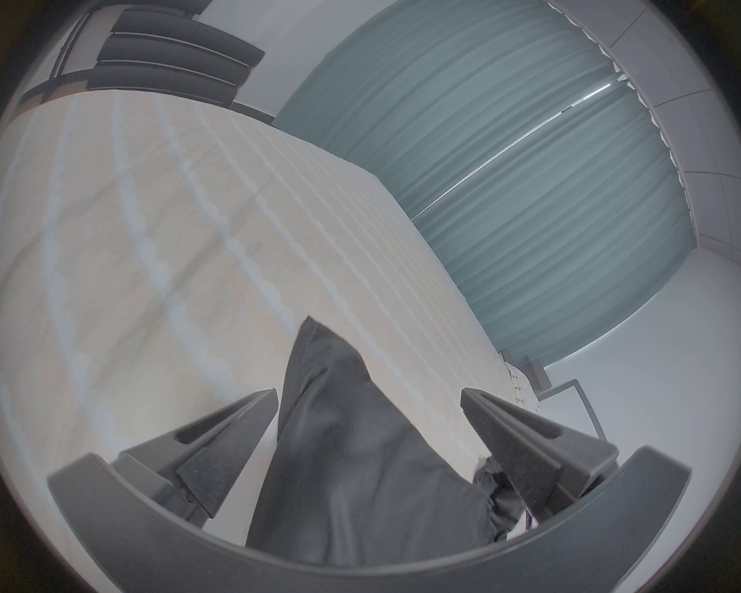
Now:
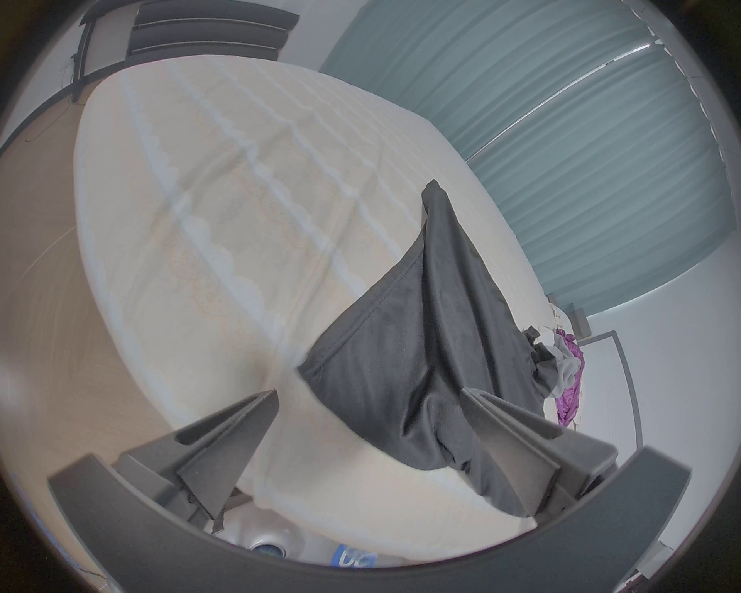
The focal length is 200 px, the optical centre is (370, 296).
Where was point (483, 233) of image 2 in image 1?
[423, 325]
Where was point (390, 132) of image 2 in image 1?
[288, 187]
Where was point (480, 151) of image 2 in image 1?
[430, 208]
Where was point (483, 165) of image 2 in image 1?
[433, 222]
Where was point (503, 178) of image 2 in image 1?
[453, 235]
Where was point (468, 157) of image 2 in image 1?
[417, 213]
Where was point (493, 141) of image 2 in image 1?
[443, 197]
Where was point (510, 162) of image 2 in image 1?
[460, 218]
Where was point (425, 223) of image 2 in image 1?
hidden
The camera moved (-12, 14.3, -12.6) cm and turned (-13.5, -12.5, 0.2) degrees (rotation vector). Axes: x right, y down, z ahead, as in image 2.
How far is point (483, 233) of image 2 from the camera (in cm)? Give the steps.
In image 1: (423, 325)
Lens distortion: too large to triangulate
Depth by eye ≈ 49.5 cm
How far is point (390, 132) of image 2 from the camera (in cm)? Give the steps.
In image 1: (288, 187)
Lens distortion: too large to triangulate
Depth by eye ≈ 38.7 cm
